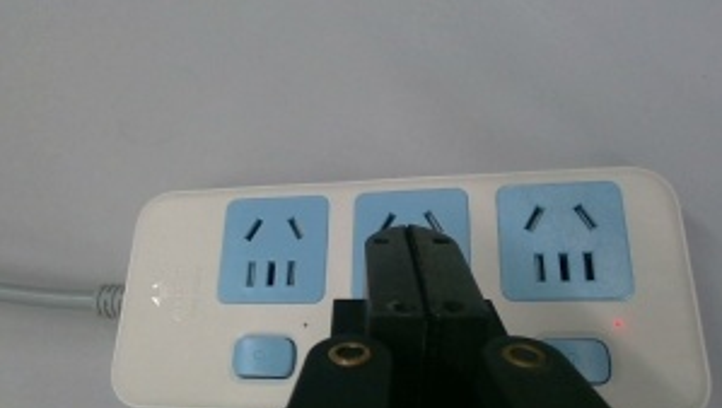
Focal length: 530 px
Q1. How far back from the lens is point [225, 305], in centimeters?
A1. 15.7 cm

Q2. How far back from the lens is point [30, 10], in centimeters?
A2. 26.8 cm

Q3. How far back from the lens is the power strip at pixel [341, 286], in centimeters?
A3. 15.2 cm

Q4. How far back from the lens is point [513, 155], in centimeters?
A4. 18.8 cm

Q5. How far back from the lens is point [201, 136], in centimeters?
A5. 21.7 cm

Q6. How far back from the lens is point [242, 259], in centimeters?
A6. 16.1 cm

